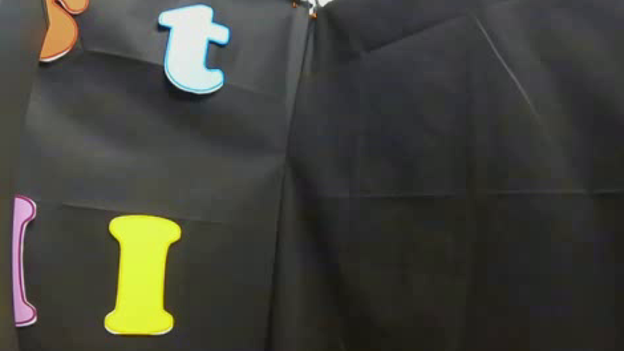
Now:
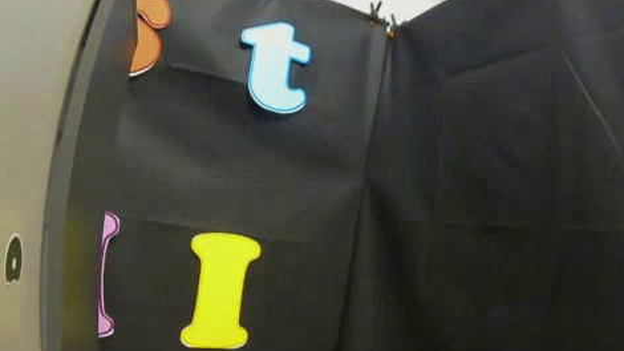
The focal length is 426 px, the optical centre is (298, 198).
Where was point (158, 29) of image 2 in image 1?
[75, 15]
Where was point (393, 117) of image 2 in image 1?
[313, 96]
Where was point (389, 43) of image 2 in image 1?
[311, 23]
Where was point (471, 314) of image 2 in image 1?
[395, 288]
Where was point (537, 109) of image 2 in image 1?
[452, 77]
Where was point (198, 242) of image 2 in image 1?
[116, 225]
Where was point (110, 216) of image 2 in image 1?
[25, 199]
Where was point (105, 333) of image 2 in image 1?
[25, 321]
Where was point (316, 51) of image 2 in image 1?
[236, 32]
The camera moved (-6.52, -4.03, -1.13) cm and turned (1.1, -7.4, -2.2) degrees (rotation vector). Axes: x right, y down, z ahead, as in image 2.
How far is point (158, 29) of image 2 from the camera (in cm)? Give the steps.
In image 1: (75, 15)
Lens distortion: too large to triangulate
Depth by eye ≈ 92.6 cm
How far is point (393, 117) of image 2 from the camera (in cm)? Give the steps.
In image 1: (313, 96)
Lens distortion: too large to triangulate
Depth by eye ≈ 117.5 cm
